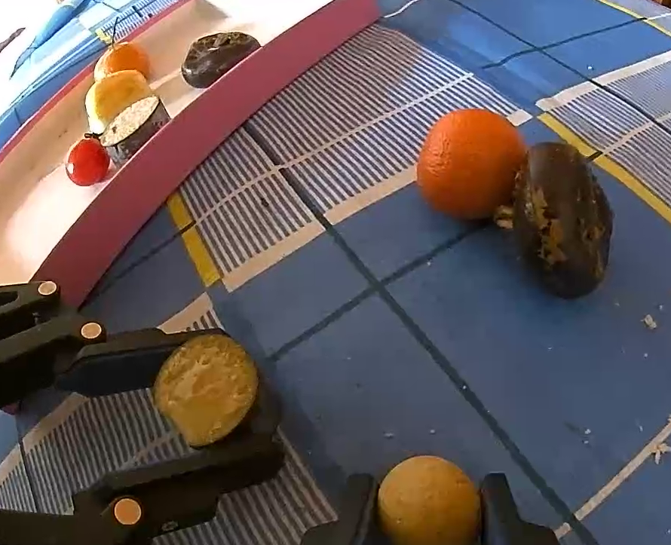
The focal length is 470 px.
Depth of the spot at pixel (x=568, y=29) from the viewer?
Roughly 23.2 cm
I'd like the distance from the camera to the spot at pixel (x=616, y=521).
Roughly 9.5 cm
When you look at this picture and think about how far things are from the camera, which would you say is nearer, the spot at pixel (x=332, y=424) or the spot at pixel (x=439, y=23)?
The spot at pixel (x=332, y=424)
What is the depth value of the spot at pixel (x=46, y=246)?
Roughly 21.8 cm
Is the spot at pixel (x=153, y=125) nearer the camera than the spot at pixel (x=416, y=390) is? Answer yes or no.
No
